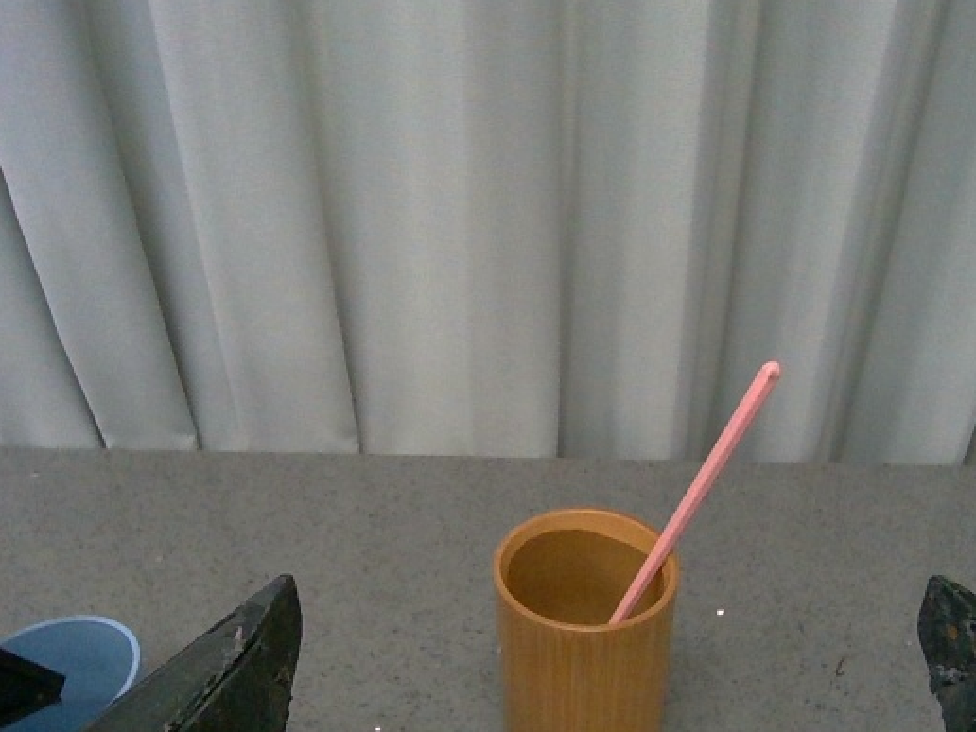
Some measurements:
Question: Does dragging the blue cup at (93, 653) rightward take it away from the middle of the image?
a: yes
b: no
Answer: b

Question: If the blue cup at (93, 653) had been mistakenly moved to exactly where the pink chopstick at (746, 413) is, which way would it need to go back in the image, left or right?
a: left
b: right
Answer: a

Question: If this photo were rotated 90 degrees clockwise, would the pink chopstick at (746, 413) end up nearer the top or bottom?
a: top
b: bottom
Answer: b

